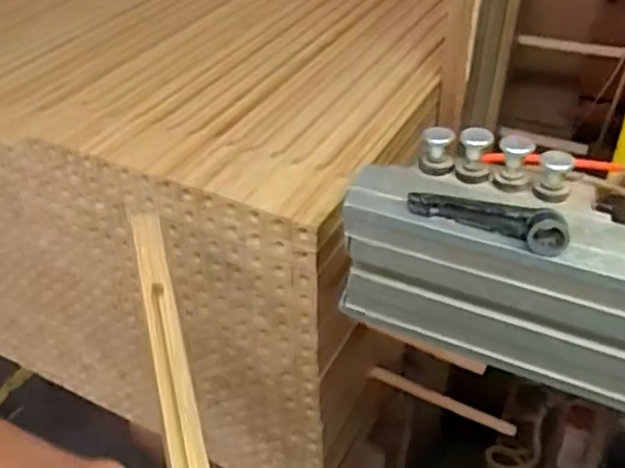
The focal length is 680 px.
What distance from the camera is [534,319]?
42.1 centimetres

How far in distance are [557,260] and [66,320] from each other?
0.746m

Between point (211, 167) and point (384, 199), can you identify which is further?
point (211, 167)

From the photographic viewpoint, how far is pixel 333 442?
820 millimetres

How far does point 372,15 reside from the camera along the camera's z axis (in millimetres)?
982

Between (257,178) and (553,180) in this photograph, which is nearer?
(553,180)

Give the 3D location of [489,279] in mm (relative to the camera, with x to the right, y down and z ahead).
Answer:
(106, 27, 419)

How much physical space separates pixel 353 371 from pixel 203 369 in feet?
0.590

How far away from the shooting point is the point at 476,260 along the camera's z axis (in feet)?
1.367

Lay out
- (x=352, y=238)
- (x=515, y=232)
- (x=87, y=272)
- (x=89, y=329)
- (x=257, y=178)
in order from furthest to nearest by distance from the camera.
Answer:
(x=89, y=329)
(x=87, y=272)
(x=257, y=178)
(x=352, y=238)
(x=515, y=232)

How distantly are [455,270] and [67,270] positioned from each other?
1.945 ft

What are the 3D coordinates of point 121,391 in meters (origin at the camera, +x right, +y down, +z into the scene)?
(-0.283, 0.233, 1.004)

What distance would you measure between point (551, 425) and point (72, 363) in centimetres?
71.7

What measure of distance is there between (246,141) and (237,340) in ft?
0.711

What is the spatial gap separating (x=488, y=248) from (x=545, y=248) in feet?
0.102

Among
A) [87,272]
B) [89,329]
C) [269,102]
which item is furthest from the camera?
[89,329]

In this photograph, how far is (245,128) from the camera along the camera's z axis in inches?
27.70

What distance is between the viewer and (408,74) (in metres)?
0.813

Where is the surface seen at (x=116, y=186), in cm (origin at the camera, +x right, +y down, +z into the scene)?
(-20.0, -4.8, 68.3)

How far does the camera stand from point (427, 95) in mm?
776

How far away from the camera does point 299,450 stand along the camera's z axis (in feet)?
2.737

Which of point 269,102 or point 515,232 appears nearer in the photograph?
point 515,232

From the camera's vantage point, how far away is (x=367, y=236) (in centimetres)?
44.5
